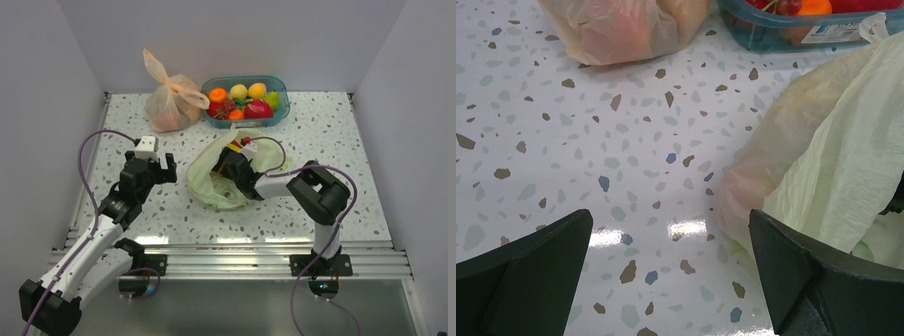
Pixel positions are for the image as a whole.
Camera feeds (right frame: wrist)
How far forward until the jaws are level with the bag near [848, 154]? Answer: The bag near [848, 154]: 53 mm.
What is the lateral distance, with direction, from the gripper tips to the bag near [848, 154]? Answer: It comes to 123 mm right.
